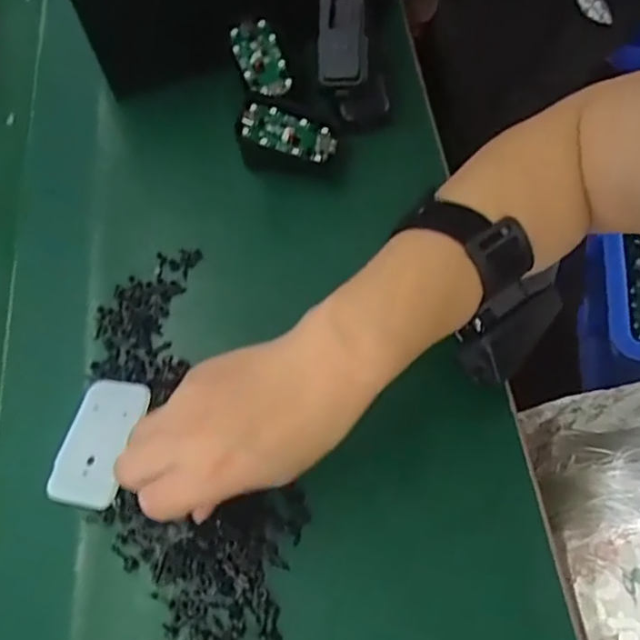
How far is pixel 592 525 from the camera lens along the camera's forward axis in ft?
1.132

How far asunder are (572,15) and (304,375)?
557 millimetres

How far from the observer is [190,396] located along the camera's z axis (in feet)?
1.012

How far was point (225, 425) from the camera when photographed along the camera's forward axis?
292 millimetres

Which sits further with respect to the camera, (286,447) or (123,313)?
(123,313)

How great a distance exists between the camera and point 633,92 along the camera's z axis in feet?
1.044

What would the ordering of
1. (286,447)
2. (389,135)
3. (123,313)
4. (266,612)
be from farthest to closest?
1. (389,135)
2. (123,313)
3. (266,612)
4. (286,447)

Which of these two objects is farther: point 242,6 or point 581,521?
point 242,6

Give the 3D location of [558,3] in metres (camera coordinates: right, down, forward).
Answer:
(0.242, -0.321, 0.646)

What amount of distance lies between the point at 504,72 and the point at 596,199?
43.0 cm

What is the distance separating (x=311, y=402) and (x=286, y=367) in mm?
20

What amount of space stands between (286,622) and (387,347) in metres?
0.148

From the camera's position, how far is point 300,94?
1.529 feet

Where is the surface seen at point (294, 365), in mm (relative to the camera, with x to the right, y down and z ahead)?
(-12, 21, 295)

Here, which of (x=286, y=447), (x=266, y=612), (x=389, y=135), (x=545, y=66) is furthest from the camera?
(x=545, y=66)

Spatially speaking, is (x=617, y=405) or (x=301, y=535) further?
(x=617, y=405)

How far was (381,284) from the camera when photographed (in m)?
0.311

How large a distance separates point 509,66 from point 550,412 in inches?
15.90

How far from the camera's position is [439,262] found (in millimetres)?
318

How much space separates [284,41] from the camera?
0.477m

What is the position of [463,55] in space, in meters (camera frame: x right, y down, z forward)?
(0.156, -0.288, 0.698)

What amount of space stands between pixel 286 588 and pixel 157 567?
0.223ft

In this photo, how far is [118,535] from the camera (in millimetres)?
344
